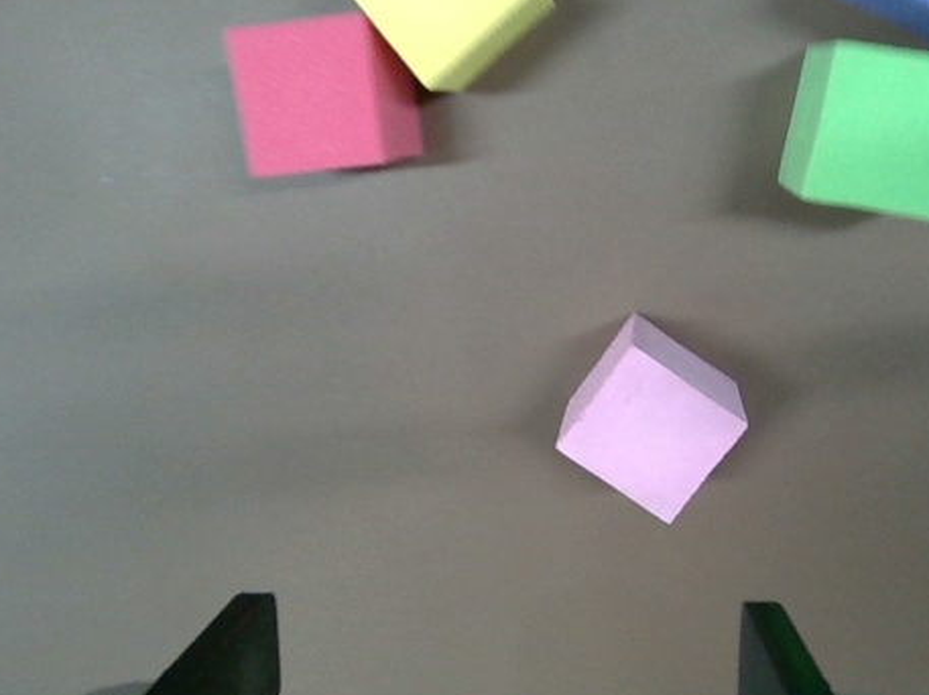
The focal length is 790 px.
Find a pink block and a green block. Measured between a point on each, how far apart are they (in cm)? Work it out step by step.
Pink block: pixel (324, 90), depth ≈ 32.0 cm
Green block: pixel (885, 127), depth ≈ 30.0 cm
Gap in the image plane ≈ 22.2 cm
Depth gap = 32.0 − 30.0 = 2.0 cm
Total distance = √(gap in the image plane² + depth gap²) = √(22.2² + 2.0²) = 22.3 cm
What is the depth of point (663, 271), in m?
0.39
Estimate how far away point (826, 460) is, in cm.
40.5
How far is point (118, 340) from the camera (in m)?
0.43
